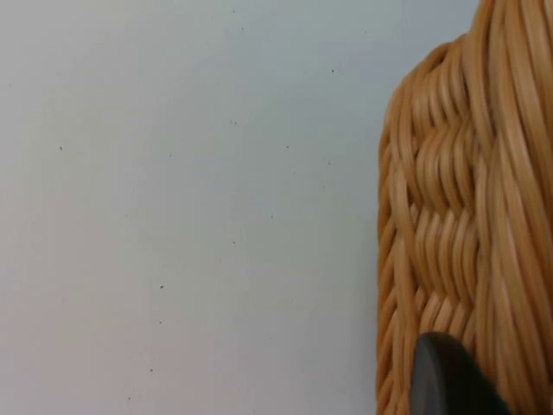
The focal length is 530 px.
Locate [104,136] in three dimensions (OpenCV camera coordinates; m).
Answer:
(-0.075, -0.035, 0.228)

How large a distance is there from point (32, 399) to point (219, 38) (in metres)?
0.18

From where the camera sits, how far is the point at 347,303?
0.28 m

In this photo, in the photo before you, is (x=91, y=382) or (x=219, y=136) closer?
(x=91, y=382)

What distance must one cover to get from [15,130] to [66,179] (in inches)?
1.03

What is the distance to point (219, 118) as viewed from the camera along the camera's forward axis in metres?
0.26

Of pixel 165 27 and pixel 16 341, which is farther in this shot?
pixel 165 27

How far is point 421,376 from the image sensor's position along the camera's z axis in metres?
0.11

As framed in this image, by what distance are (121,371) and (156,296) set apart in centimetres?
3.3

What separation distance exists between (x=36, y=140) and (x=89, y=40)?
53mm

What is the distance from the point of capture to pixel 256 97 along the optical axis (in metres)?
0.28

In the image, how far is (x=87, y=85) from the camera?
9.01 inches

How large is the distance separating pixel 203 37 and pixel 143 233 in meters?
0.11

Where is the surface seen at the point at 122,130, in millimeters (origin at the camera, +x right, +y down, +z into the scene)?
(-69, -38, 233)

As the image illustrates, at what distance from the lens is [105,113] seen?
230 mm

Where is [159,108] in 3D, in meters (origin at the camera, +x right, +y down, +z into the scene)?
(-0.055, -0.050, 0.245)

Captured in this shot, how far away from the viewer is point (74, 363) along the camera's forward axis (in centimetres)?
20.3

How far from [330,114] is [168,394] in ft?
0.56

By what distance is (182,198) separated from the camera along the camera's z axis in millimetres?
241

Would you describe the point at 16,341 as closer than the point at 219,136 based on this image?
Yes

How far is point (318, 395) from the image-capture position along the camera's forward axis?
0.26 metres
